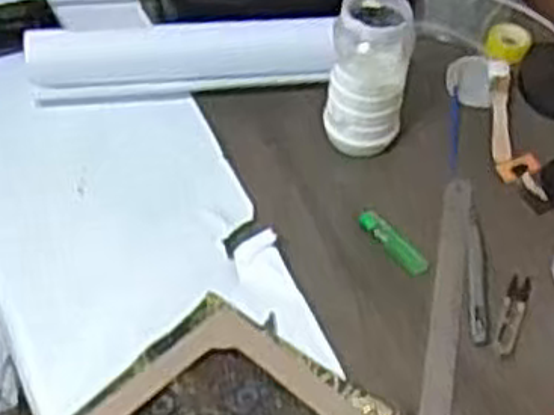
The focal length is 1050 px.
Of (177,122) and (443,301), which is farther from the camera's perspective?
(177,122)

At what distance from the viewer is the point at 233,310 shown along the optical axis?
3.128 feet

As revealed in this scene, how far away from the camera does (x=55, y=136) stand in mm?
1103

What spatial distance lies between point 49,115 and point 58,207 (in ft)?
0.438

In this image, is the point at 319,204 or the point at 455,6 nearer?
the point at 319,204

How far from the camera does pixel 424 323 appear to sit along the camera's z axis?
959 mm

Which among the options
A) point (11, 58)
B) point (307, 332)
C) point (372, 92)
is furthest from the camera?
point (11, 58)

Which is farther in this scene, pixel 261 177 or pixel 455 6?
pixel 455 6

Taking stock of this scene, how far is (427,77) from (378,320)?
0.331 metres

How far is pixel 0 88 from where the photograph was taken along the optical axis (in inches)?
44.33

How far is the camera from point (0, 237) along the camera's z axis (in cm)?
100.6

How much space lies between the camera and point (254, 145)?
109.4 centimetres

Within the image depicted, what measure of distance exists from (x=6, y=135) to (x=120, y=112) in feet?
0.385

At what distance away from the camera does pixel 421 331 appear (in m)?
0.954

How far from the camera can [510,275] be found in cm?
99.8

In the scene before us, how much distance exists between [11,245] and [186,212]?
0.539ft

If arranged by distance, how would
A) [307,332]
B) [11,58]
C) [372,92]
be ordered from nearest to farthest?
1. [307,332]
2. [372,92]
3. [11,58]

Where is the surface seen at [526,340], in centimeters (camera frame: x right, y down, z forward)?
(22.8, 12.2, 95.1)

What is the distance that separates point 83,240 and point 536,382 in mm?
438

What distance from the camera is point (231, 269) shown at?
3.225ft

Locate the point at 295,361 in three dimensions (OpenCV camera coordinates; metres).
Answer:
(0.016, 0.134, 0.918)

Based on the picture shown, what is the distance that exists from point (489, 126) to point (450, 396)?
0.342 m

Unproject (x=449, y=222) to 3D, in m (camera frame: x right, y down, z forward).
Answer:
(0.171, 0.015, 1.037)
